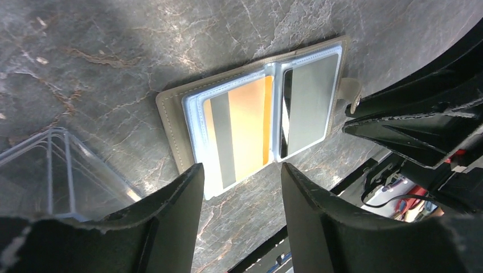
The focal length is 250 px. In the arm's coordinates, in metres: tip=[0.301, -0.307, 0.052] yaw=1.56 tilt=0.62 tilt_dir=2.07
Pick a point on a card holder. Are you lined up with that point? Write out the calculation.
Card holder: at (245, 116)
Where the gripper would land if it went straight down: (216, 140)
Error right in the image ≈ 0.024 m
Error up in the image ≈ 0.011 m
Image right, in the arm's axes = (cos(yaw), sin(yaw)) = (cos(1.56), sin(1.56)) = (0.011, 1.000)
Image up, in the arm's axes = (-sin(yaw), cos(yaw)) = (-1.000, 0.011)
Move = error right · image right + error up · image up = 0.024 · (0.011, 1.000) + 0.011 · (-1.000, 0.011) = (-0.011, 0.024) m
New position = tip + move = (0.301, -0.307) + (-0.011, 0.024) = (0.290, -0.283) m
Length of the move = √((-0.011)² + 0.024²) = 0.026 m
Lined up (within 0.02 m)? 0.026 ≥ 0.02, so no
